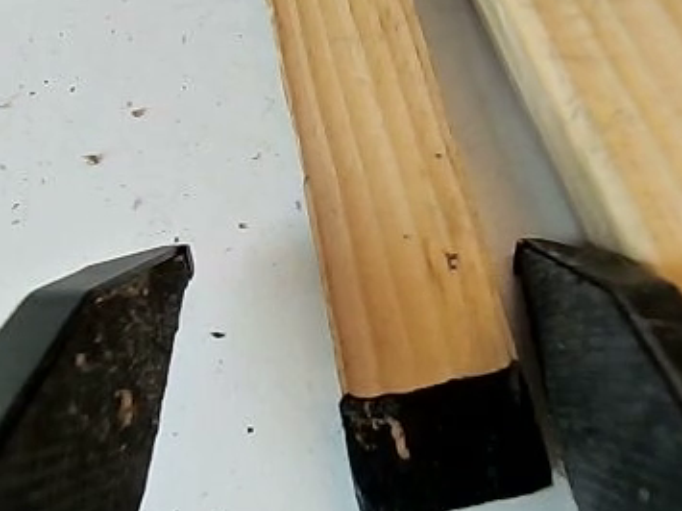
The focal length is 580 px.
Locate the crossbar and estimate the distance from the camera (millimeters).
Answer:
(367, 187), 102 millimeters

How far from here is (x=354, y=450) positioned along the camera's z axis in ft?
0.312

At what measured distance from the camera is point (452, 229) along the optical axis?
98 mm

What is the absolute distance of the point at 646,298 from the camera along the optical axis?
0.069 meters

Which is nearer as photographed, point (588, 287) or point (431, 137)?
point (588, 287)

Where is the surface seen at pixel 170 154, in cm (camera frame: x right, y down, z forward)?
(-3.5, -2.1, 11.8)

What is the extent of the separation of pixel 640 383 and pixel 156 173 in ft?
0.304

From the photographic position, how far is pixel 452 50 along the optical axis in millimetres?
115

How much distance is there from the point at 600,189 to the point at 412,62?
0.132 ft

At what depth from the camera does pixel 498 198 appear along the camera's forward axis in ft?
0.352

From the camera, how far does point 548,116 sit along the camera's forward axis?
0.097 meters

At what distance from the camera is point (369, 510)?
94 millimetres

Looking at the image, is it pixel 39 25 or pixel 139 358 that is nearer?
pixel 139 358

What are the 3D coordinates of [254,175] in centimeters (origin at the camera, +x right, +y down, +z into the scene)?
(-1.7, -1.6, 11.4)

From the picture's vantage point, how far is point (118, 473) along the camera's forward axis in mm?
76

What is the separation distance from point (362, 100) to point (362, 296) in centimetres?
3.6

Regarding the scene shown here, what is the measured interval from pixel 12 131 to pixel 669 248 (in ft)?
0.421
